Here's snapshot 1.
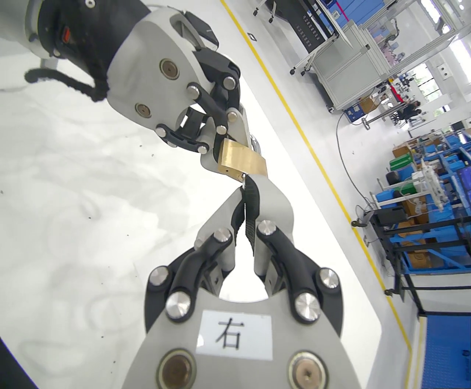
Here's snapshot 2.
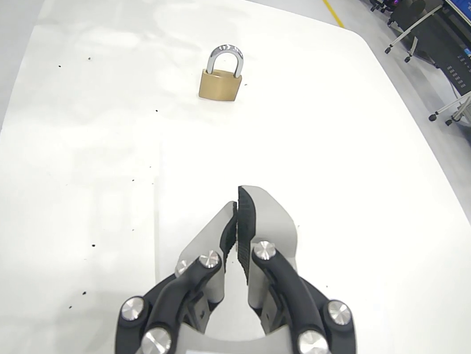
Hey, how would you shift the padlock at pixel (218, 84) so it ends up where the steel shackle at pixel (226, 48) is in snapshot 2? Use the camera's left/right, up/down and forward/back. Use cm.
0.9 cm right, 2.0 cm up, 3.1 cm back.
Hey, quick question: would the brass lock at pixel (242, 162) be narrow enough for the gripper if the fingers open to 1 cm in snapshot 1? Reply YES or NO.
NO.
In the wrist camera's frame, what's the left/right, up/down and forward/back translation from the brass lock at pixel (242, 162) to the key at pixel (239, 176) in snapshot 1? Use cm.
0.2 cm left, 1.1 cm down, 0.4 cm forward.
